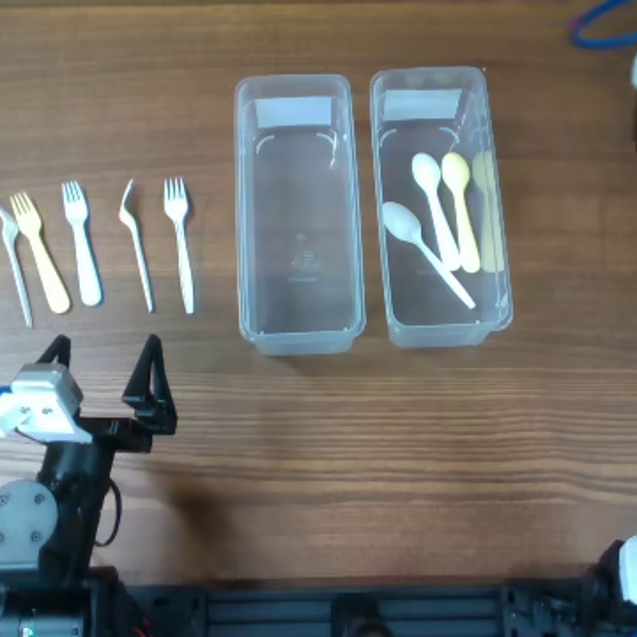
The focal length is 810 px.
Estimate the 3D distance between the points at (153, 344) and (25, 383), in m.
0.117
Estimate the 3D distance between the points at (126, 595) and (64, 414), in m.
0.176
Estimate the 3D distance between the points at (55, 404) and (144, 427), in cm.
7.8
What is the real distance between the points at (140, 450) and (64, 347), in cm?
13.0
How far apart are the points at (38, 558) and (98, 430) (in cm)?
12.5
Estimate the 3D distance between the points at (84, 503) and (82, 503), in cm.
0.2
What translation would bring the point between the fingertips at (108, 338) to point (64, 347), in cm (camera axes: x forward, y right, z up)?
1.3, -4.5, -0.9
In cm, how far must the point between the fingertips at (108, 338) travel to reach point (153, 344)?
5.3
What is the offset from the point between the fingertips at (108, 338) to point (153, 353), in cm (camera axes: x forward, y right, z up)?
-2.9, 4.7, -1.2
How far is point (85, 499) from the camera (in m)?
0.670
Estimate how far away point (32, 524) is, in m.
0.585
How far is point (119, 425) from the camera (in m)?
0.673
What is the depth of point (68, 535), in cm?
61.7
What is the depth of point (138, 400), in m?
0.672
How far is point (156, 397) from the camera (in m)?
0.728
